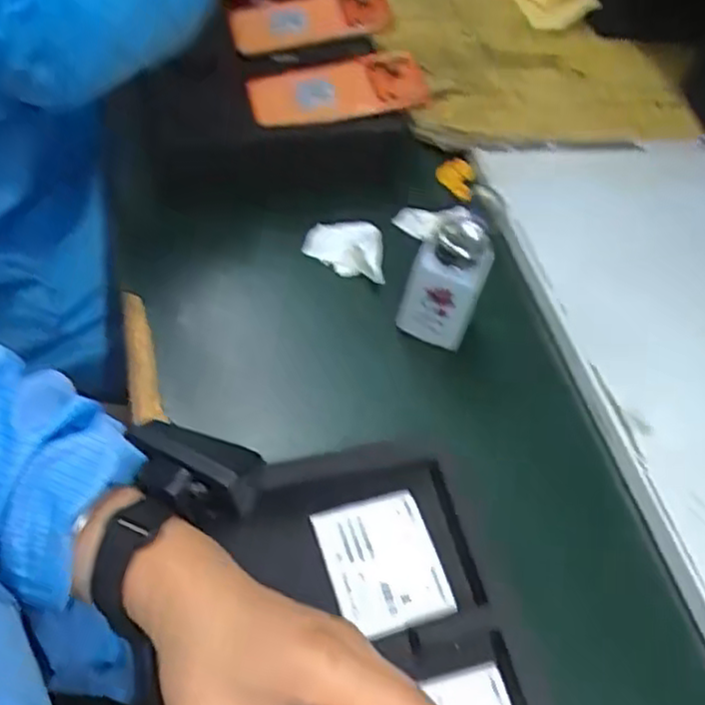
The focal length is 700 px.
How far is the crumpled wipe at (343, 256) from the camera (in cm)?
60.7
